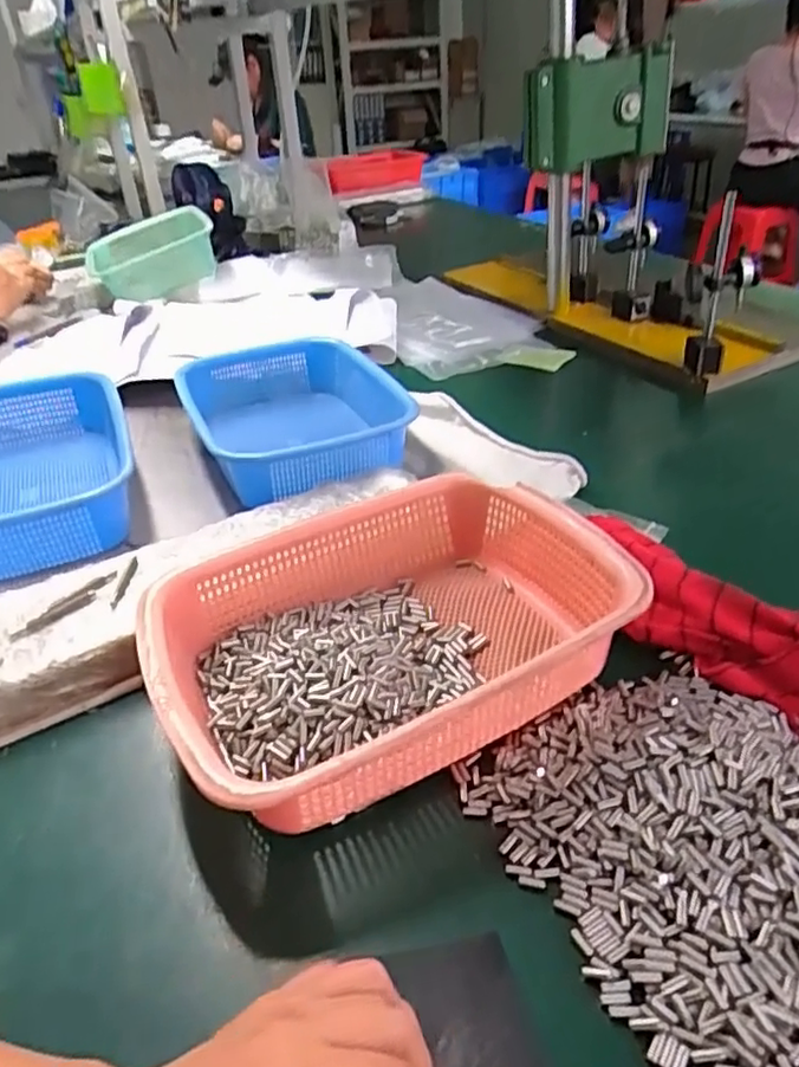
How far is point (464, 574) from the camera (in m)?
0.43
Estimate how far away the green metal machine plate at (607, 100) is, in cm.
95.2
